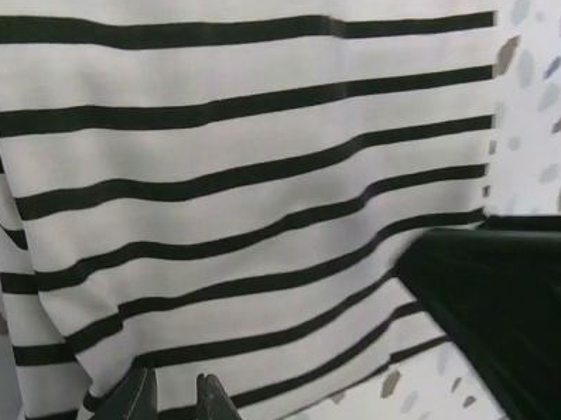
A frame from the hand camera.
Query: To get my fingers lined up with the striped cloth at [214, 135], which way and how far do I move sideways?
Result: 1.1 cm to the right
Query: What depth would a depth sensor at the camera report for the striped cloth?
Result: 16.9 cm
